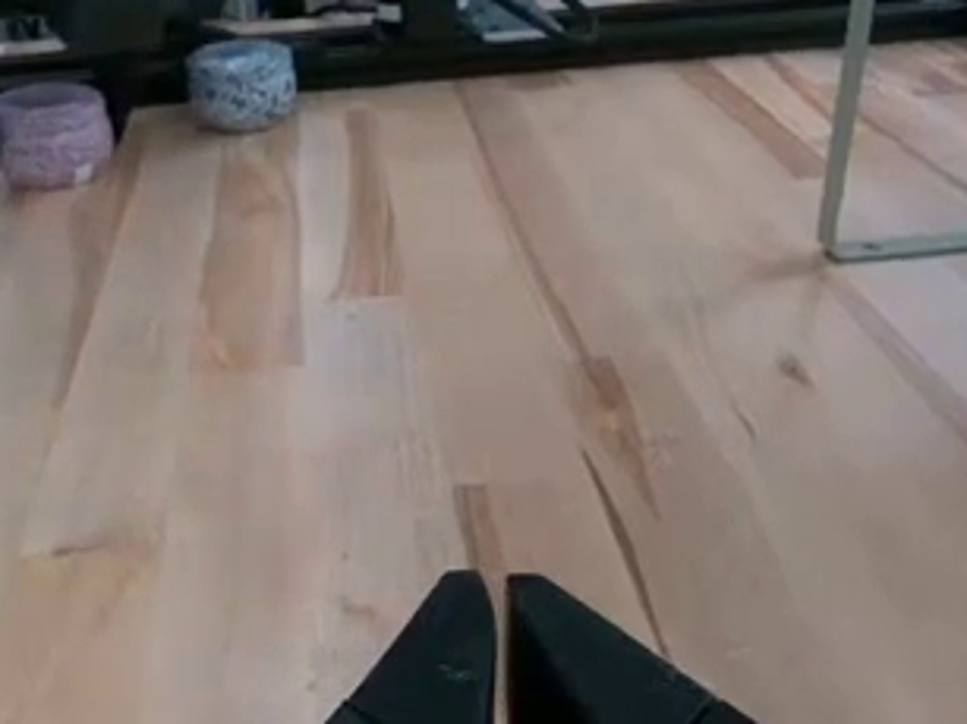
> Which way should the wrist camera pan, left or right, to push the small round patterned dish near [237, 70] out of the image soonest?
right
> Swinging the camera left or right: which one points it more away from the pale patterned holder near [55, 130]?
right
